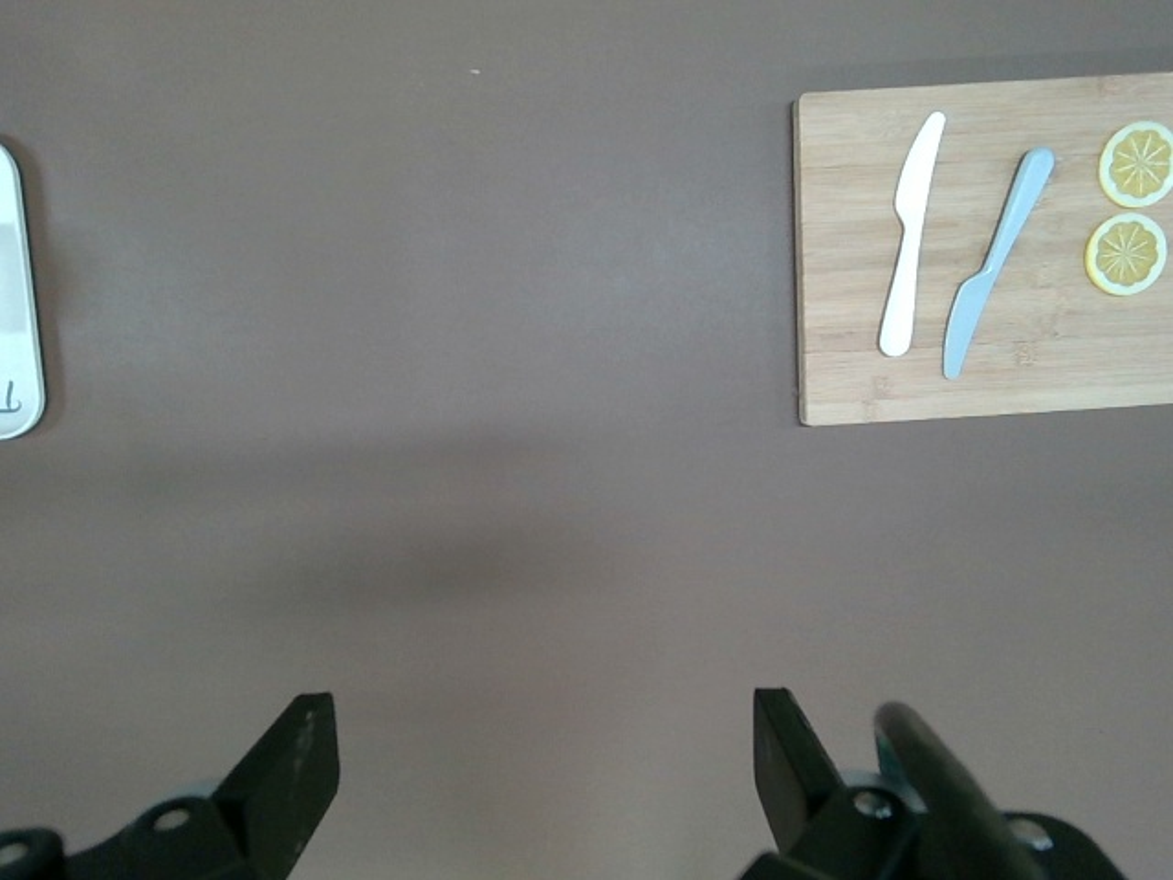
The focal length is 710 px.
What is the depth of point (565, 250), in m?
0.521
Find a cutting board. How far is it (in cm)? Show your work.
Location: (1060, 343)
Edges: (978, 85), (995, 412)
Size in the image = √((995 − 978)² + (412 − 85)²) = 327 px
Real size ≈ 23.5 cm
Depth = focal length × real size / size in the image = 710 × 23.5 / 327 = 51.0 cm
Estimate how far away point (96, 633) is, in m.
0.554
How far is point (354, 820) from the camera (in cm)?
58.1
